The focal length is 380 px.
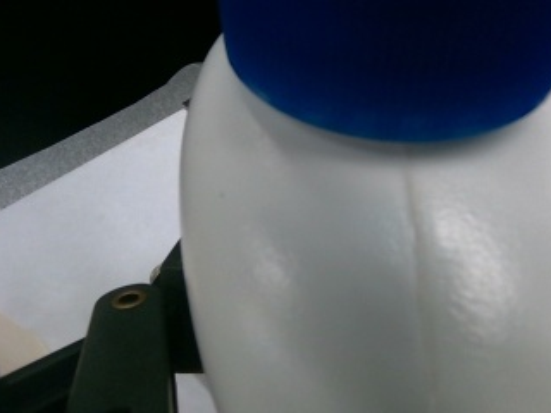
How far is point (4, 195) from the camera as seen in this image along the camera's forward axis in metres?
1.313

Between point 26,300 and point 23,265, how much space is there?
0.132 ft

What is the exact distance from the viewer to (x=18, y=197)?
130.3 centimetres

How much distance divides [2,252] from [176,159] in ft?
0.651

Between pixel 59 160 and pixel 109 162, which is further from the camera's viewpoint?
pixel 59 160

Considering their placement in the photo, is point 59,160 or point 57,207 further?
point 59,160

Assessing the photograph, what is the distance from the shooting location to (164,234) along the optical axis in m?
0.398

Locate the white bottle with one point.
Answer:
[388, 284]

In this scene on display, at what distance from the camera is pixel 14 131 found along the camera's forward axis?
1.169 metres

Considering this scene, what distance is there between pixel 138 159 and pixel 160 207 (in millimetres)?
87

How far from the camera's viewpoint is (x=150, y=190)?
0.440m

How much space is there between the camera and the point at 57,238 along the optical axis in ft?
1.314

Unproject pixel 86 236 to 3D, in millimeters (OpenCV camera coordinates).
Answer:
(-193, 31, 400)

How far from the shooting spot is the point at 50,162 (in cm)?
140.2

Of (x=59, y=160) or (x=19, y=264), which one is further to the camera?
(x=59, y=160)

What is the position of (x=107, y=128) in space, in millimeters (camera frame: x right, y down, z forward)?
(-649, -305, 1504)

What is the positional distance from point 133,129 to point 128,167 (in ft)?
3.695

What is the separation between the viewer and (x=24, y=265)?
1.248 ft
